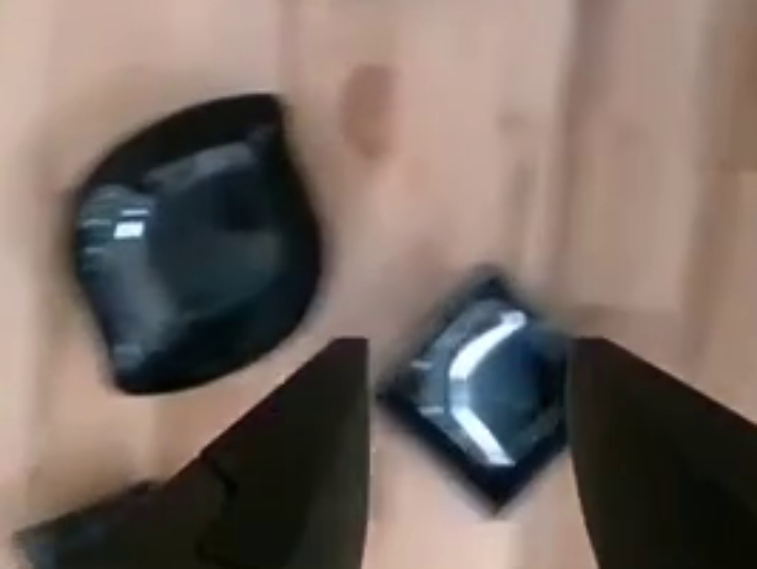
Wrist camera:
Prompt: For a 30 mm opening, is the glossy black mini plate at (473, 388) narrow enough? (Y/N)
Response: N

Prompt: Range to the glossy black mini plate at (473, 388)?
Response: Roughly 31.3 cm from the viewpoint.

